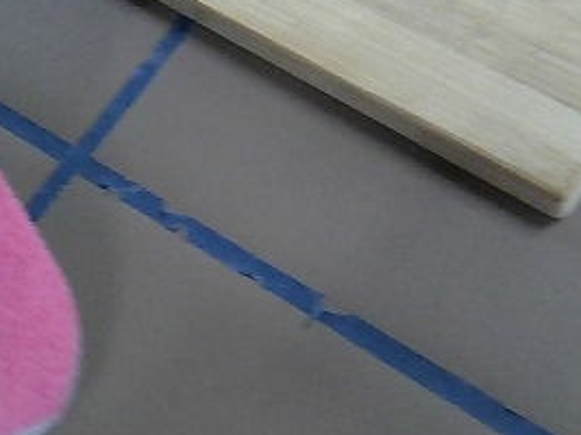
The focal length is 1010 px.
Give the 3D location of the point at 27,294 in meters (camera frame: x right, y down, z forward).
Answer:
(-0.086, 0.025, 0.321)

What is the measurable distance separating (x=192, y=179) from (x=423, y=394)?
0.13 m

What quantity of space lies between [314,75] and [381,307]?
105 mm

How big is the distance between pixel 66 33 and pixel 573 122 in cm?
22.3

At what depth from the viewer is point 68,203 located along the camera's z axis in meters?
0.42

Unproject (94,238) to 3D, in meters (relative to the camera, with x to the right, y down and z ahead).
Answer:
(-0.081, 0.008, 0.409)

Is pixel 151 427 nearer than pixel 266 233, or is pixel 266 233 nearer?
pixel 151 427

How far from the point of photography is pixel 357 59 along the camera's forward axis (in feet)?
1.38

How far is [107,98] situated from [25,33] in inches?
2.32

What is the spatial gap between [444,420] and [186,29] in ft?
0.68

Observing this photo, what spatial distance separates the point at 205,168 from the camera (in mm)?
419

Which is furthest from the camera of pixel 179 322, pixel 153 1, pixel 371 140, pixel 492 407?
pixel 153 1

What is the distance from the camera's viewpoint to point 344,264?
1.295 feet

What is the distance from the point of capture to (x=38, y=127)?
17.19 inches

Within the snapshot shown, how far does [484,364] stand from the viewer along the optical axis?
1.221 feet

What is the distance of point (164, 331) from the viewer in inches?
15.30

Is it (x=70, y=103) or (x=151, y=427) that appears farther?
(x=70, y=103)

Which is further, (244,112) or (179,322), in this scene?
(244,112)

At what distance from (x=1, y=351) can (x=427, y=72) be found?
8.07 inches

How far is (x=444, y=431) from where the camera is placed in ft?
1.19

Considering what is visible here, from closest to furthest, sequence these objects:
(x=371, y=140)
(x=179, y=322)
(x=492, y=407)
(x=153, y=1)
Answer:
(x=492, y=407) < (x=179, y=322) < (x=371, y=140) < (x=153, y=1)

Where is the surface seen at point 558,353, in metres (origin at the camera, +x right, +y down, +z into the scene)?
(0.094, 0.049, 0.372)

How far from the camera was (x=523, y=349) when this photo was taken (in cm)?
37.4
